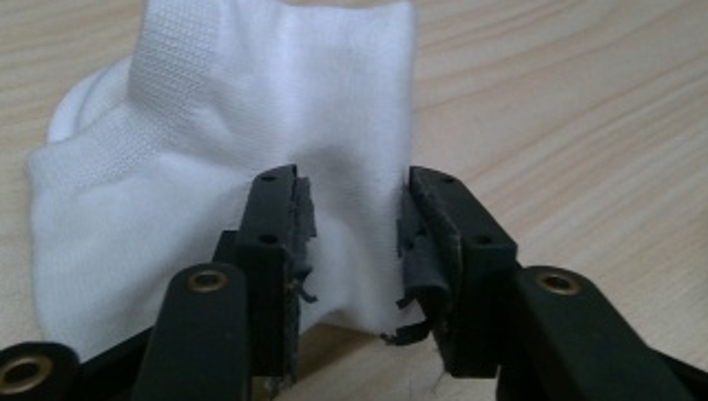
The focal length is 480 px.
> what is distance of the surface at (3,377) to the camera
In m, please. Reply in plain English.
The surface at (3,377) sits 0.053 m from the camera.
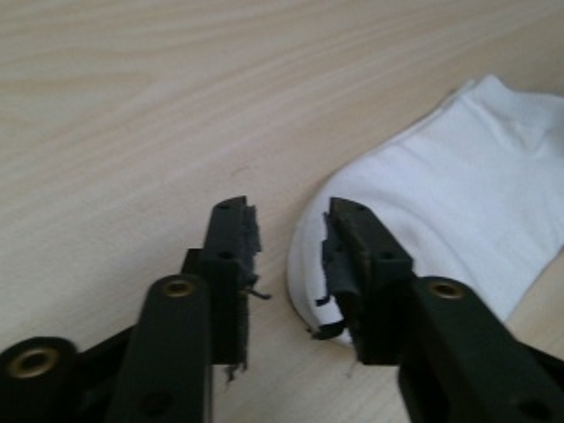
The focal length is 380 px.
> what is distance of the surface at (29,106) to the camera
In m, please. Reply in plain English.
The surface at (29,106) sits 0.142 m from the camera.
